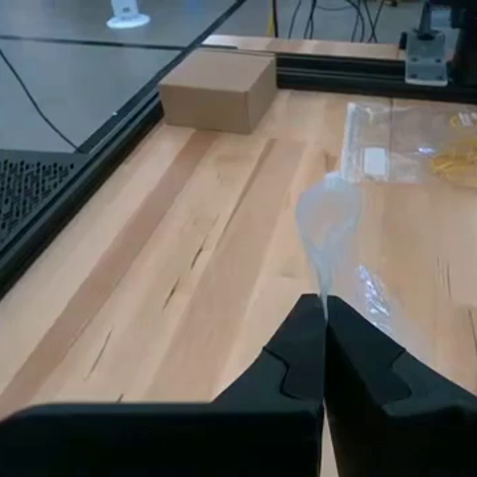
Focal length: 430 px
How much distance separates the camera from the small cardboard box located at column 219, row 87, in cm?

The small cardboard box located at column 219, row 87 has a depth from the camera of 46.1 cm.

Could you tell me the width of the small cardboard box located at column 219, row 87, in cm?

In reality, the small cardboard box located at column 219, row 87 is 13.6 cm wide.

